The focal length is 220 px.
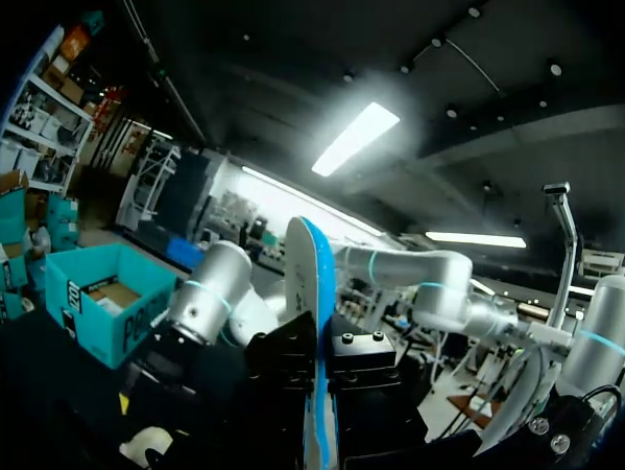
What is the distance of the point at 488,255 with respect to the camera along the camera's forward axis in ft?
12.691

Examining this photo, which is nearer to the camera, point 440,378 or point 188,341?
point 188,341

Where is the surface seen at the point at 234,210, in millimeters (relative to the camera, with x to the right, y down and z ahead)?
(-1785, -558, 4803)

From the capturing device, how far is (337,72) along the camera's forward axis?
188.2cm

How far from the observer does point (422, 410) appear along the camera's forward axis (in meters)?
1.592

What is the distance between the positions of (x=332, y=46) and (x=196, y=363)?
8.224 feet

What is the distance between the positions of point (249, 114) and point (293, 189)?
6.399ft

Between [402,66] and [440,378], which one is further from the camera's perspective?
[440,378]

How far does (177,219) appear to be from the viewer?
1.593 meters

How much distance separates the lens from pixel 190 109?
342.5cm

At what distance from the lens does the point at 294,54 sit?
1.807 metres

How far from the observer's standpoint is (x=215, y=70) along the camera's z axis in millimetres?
2293

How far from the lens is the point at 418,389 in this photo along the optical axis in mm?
1613

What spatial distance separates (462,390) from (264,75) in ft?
17.801

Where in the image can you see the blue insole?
[312,282]

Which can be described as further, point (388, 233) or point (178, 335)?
point (388, 233)

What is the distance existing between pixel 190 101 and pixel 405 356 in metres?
5.102

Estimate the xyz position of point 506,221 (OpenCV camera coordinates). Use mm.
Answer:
(3368, -233, 2732)
